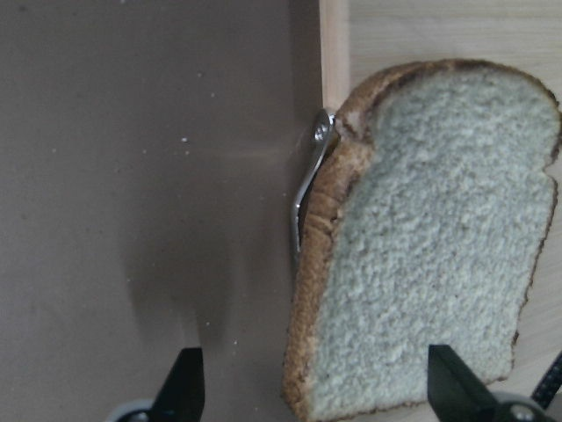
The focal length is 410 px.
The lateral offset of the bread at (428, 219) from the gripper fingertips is 4.0 centimeters right.
